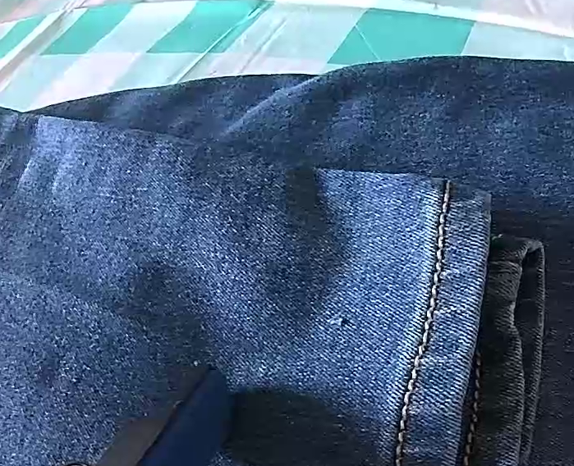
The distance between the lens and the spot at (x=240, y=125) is eighteen centimetres.
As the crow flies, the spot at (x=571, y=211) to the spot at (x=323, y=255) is seven centimetres.
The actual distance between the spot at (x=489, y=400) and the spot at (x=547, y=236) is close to five centimetres.
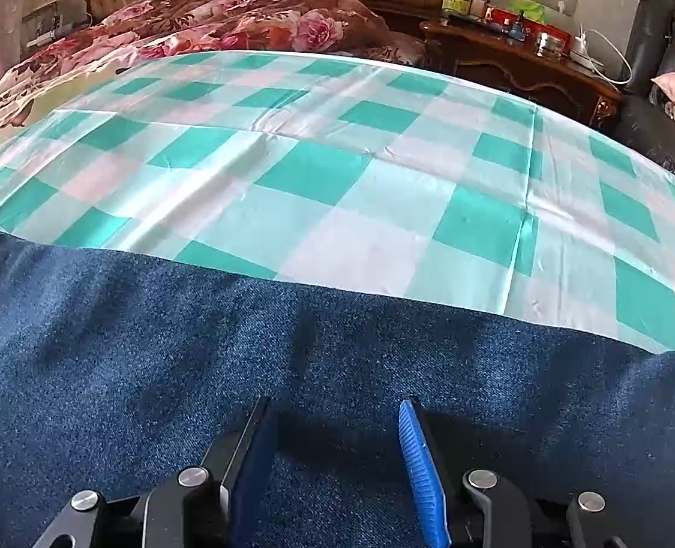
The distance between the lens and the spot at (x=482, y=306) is sixteen centimetres.
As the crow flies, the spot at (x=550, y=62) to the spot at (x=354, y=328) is one hundred centimetres.
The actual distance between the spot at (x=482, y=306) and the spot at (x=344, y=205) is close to nine centimetres.
